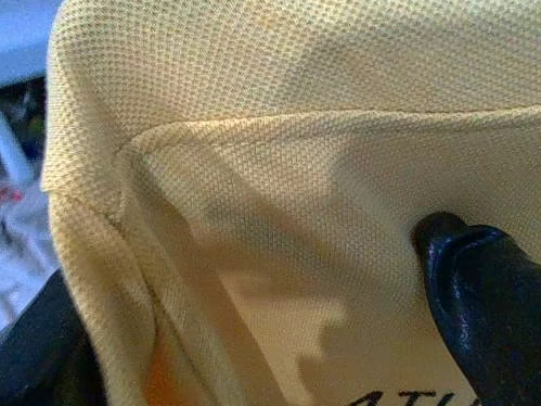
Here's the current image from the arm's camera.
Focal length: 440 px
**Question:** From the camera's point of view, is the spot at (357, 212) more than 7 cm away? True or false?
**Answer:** true

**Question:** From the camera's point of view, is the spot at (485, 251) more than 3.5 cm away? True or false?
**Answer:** true

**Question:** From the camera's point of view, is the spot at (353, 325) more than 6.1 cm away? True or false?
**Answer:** true

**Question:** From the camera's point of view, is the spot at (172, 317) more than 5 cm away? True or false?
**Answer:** true

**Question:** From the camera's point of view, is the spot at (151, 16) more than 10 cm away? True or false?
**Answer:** false

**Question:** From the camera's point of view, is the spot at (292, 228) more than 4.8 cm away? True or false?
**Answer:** true

